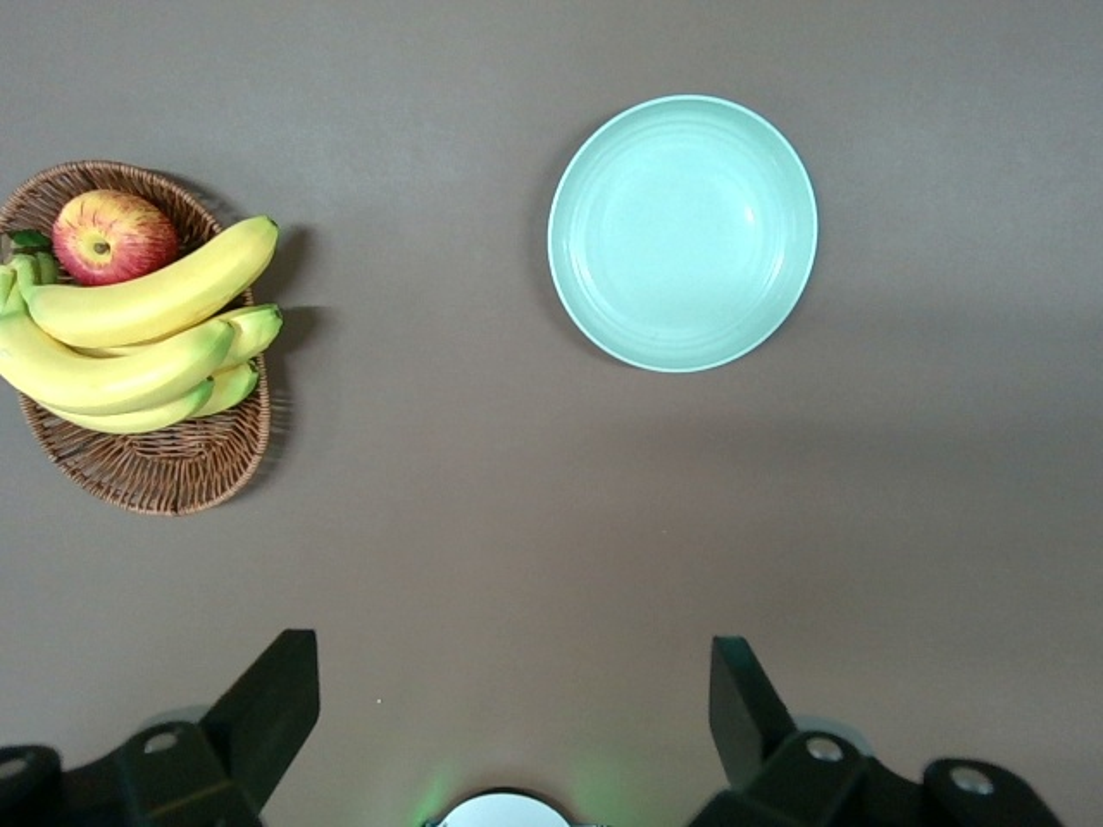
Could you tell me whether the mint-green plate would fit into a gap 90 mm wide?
no
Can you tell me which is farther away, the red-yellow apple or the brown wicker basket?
the brown wicker basket
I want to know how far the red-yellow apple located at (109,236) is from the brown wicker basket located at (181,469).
202 mm
